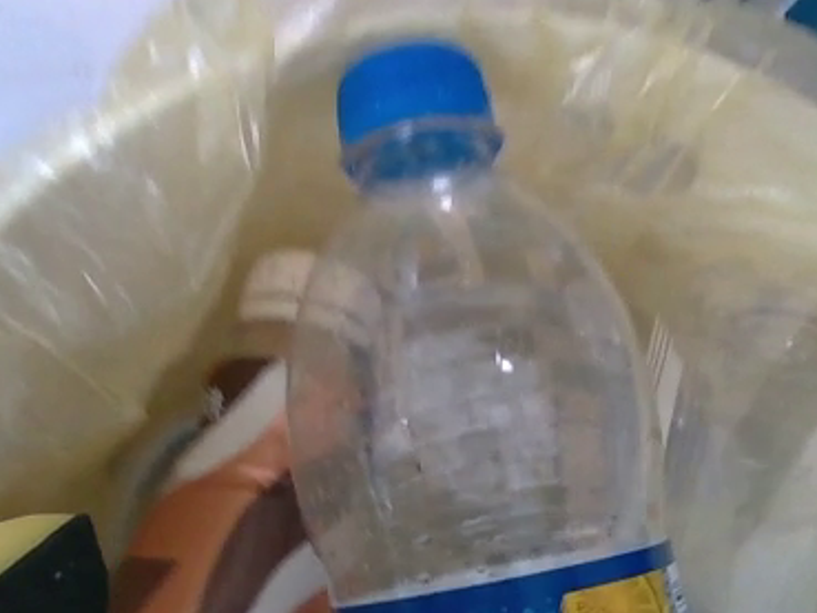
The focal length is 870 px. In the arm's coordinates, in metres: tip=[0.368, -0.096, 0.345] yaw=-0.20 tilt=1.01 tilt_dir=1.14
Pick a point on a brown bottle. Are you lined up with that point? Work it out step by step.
Brown bottle: at (204, 605)
Where the gripper would land if it went straight down: (367, 609)
Offset right in the picture ≈ -0.021 m
Offset up in the picture ≈ 0.004 m
Picture right, in the arm's axes = (cos(yaw), sin(yaw)) = (cos(-0.20), sin(-0.20)) = (0.980, -0.199)
Picture up, in the arm's axes = (-sin(yaw), cos(yaw)) = (0.199, 0.980)
Move = offset right × picture right + offset up × picture up = -0.021 × (0.980, -0.199) + 0.004 × (0.199, 0.980) = (-0.020, 0.008) m
Target = tip + move = (0.368, -0.096) + (-0.020, 0.008) = (0.348, -0.088) m
Distance to move = √((-0.020)² + 0.008²) = 0.022 m
Lined up (within 0.02 m)? 0.022 ≥ 0.02, so no
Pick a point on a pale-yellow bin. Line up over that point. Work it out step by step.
Pale-yellow bin: at (3, 317)
Where the gripper would land if it went straight down: (367, 609)
Offset right in the picture ≈ -0.061 m
Offset up in the picture ≈ 0.040 m
Picture right, in the arm's axes = (cos(yaw), sin(yaw)) = (cos(-0.20), sin(-0.20)) = (0.980, -0.199)
Picture up, in the arm's axes = (-sin(yaw), cos(yaw)) = (0.199, 0.980)
Move = offset right × picture right + offset up × picture up = -0.061 × (0.980, -0.199) + 0.040 × (0.199, 0.980) = (-0.052, 0.051) m
Target = tip + move = (0.368, -0.096) + (-0.052, 0.051) = (0.316, -0.045) m
Distance to move = √((-0.052)² + 0.051²) = 0.073 m
Already lined up (within 0.02 m)? 0.073 ≥ 0.02, so no
